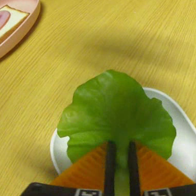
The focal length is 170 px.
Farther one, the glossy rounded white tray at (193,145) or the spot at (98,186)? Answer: glossy rounded white tray at (193,145)
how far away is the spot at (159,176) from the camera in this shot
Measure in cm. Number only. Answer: 9.2
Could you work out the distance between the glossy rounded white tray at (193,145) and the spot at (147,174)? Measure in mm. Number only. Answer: 86
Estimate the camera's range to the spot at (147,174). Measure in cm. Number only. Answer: 9.6
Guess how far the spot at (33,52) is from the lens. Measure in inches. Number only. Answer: 9.3
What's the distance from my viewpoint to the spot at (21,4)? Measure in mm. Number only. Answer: 274
